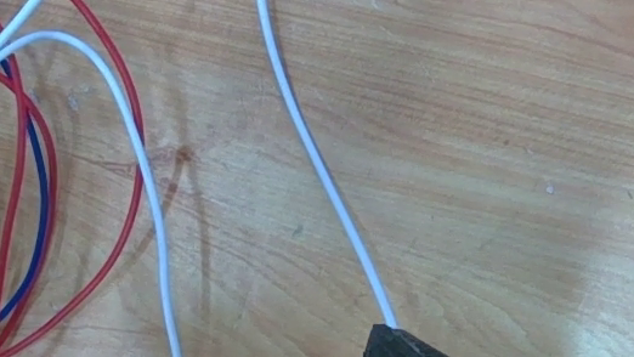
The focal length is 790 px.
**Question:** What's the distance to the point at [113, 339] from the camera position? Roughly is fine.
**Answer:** approx. 18 cm

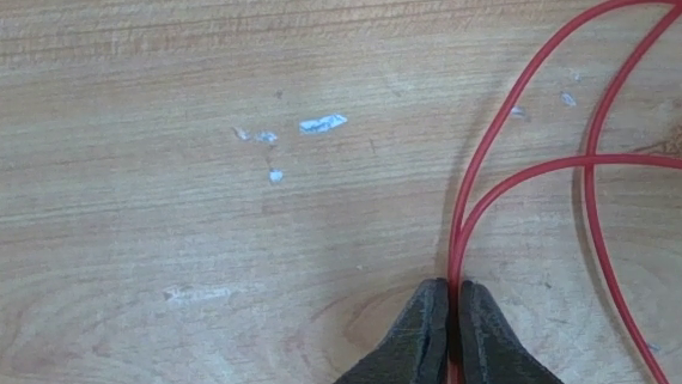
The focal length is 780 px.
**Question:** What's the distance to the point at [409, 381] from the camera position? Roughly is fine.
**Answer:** approx. 9 cm

